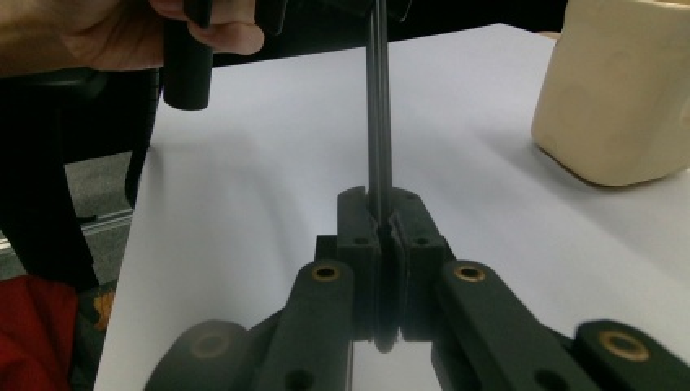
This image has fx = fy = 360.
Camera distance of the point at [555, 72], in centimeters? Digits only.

23.1

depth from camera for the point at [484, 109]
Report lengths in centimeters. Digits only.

32.5

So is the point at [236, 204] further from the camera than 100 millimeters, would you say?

yes

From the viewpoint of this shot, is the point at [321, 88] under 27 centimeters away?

no

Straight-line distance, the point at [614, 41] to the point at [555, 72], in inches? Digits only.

1.7

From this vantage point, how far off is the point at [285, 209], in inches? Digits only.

9.3

